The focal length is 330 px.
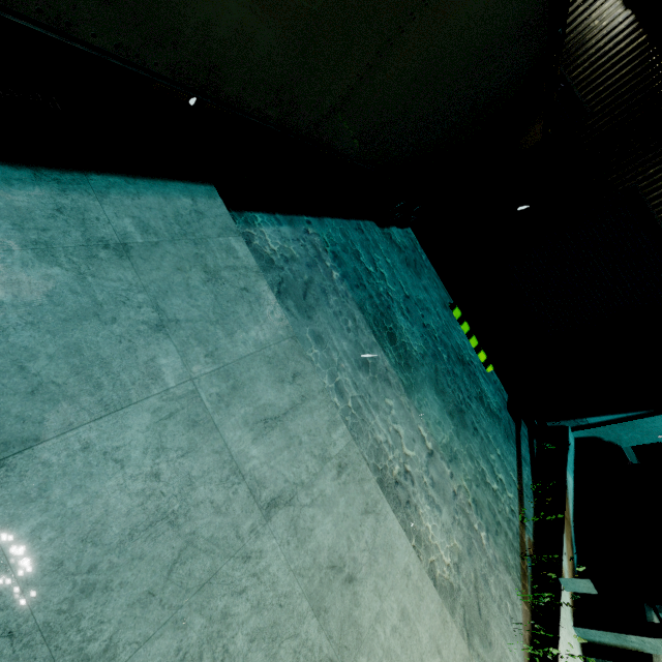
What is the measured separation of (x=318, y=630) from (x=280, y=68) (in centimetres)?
433

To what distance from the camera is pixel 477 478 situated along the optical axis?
6.18 meters

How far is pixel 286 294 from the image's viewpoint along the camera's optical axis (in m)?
4.57

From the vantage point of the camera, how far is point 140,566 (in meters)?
1.95

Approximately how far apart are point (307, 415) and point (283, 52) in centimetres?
303

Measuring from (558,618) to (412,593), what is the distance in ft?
13.1

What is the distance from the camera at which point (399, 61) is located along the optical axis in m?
3.24

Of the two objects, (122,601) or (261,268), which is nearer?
(122,601)

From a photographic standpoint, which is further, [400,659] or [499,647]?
[499,647]

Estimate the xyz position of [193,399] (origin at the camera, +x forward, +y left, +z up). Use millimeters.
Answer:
(2564, 1062, -533)

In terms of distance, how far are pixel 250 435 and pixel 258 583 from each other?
1.01m

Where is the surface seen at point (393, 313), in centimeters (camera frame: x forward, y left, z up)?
(670, -127, 35)

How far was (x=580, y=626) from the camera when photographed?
17.4 ft

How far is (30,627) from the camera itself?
5.23ft

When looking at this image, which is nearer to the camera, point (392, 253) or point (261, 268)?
point (261, 268)

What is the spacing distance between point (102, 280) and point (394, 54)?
327 centimetres

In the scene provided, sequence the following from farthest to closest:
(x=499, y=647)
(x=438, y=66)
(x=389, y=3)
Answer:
(x=499, y=647) → (x=438, y=66) → (x=389, y=3)

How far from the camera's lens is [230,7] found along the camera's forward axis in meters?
2.04

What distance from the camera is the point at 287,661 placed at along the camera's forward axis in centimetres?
225

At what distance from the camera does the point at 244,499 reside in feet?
8.23

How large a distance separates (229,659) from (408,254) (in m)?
8.43

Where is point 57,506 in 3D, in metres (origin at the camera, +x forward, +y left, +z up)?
(1.82, 1.51, -0.97)

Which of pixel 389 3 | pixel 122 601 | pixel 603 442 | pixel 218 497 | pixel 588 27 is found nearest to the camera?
pixel 122 601
